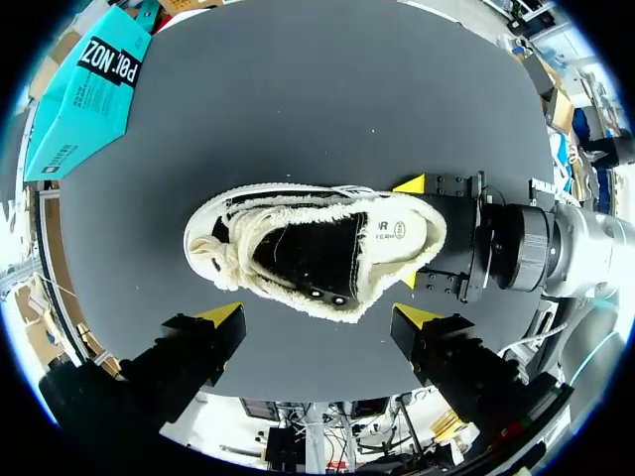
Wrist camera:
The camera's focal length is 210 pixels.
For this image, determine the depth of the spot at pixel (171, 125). Around 19.4 centimetres.
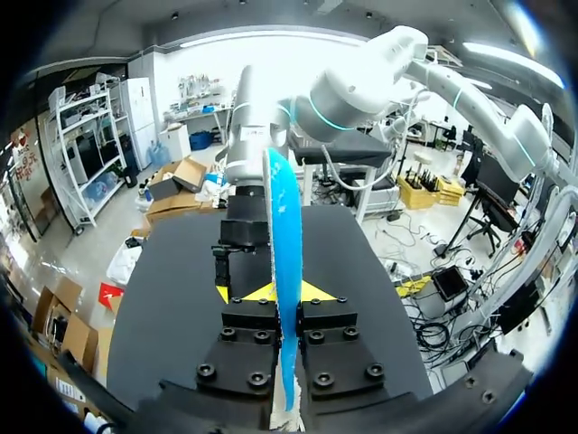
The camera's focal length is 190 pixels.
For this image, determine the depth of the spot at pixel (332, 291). Around 38.4 centimetres.
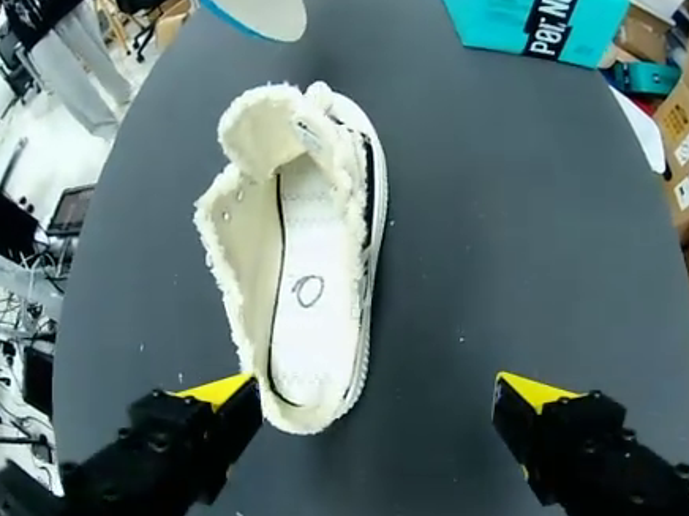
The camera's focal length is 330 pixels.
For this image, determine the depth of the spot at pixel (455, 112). Around 30.3 centimetres.
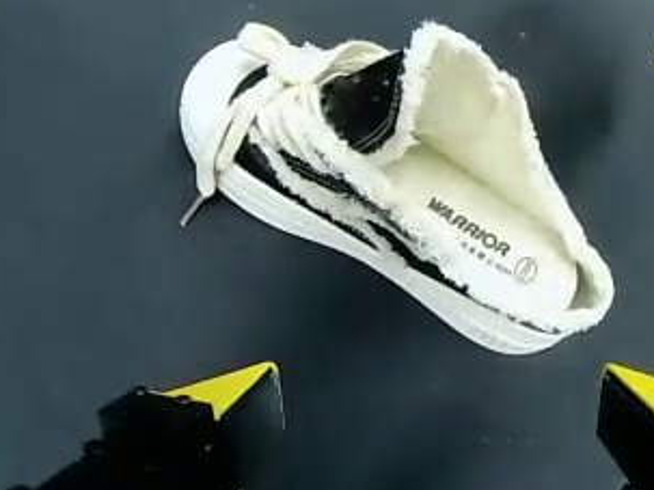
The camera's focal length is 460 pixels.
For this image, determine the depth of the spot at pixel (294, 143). Around 19.0 centimetres.
